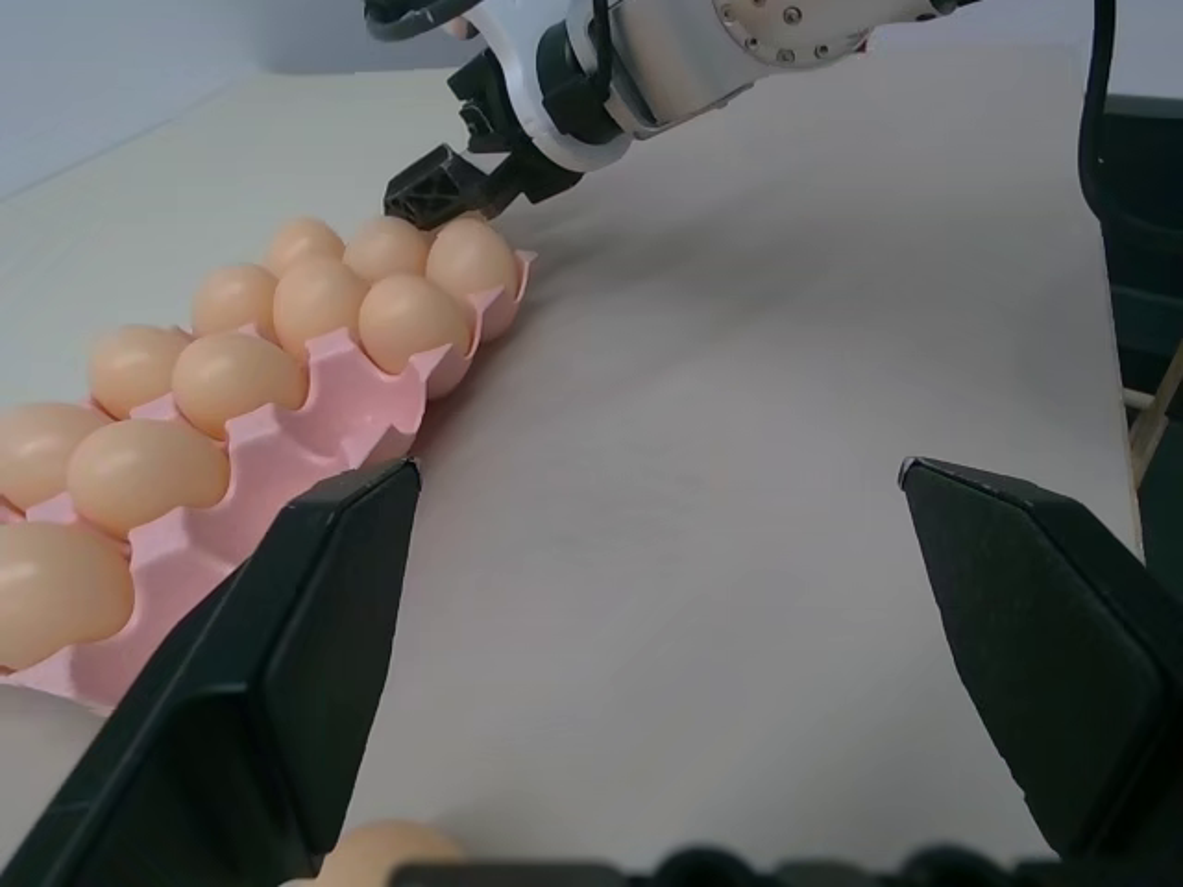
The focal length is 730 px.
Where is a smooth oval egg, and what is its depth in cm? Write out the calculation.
Location: (228, 374)
Endpoints: (176, 403), (291, 357)
Apparent span = √((291 − 176)² + (403 − 357)²) = 124 px
True span ≈ 4.0 cm
Distance = focal length × true span / apparent span = 730 × 4.0 / 124 = 23.5 cm
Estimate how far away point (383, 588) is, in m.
0.09
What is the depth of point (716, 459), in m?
0.25
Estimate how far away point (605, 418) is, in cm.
27.2
